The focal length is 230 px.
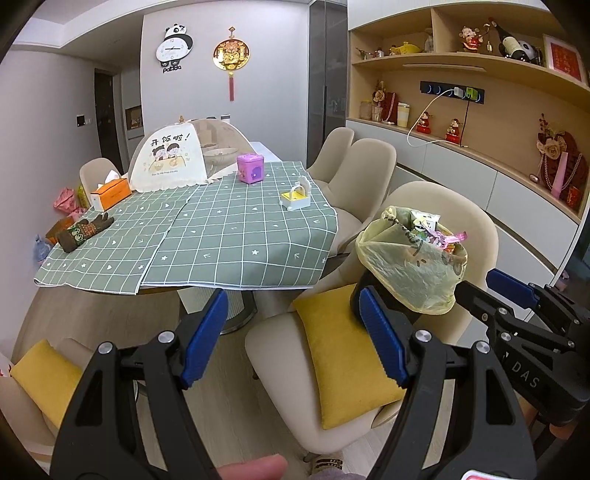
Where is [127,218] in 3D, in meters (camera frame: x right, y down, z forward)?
(-0.511, -0.054, 0.562)

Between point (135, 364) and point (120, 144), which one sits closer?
point (135, 364)

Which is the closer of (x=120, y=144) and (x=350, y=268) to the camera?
(x=350, y=268)

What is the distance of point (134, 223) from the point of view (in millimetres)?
537

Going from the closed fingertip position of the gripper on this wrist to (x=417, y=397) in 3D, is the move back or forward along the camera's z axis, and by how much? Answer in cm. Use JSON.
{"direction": "back", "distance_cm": 8.6}

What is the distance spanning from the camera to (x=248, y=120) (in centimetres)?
213.9

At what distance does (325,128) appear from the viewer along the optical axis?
76.85 inches

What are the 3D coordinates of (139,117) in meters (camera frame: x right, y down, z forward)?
(-2.992, -2.320, 3.236)

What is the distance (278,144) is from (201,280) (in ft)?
7.47

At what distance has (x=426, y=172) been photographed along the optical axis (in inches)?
37.55

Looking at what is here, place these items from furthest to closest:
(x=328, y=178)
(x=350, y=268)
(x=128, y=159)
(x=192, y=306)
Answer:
1. (x=128, y=159)
2. (x=328, y=178)
3. (x=192, y=306)
4. (x=350, y=268)

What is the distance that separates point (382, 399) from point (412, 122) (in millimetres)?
1560

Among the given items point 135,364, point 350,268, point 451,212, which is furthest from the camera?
point 350,268

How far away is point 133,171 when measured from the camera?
734 millimetres

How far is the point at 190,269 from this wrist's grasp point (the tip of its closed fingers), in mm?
333

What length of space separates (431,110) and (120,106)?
4.80 meters

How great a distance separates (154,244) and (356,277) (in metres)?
0.59

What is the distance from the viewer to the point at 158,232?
19.56 inches

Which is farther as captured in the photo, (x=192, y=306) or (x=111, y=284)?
(x=192, y=306)

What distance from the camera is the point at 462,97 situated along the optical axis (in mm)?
785

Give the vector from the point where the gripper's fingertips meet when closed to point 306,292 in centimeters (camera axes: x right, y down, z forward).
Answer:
(4.6, 14.6, 58.8)

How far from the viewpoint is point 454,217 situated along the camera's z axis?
1.529ft

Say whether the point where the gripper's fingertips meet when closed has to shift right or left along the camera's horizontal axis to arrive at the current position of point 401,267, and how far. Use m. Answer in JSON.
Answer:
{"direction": "right", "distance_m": 0.193}

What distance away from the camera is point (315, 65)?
179.4 centimetres

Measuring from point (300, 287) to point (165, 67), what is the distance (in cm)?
243.4

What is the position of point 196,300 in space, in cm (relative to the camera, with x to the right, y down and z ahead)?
(-48.5, 32.4, 104.2)

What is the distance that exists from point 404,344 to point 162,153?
96.5cm
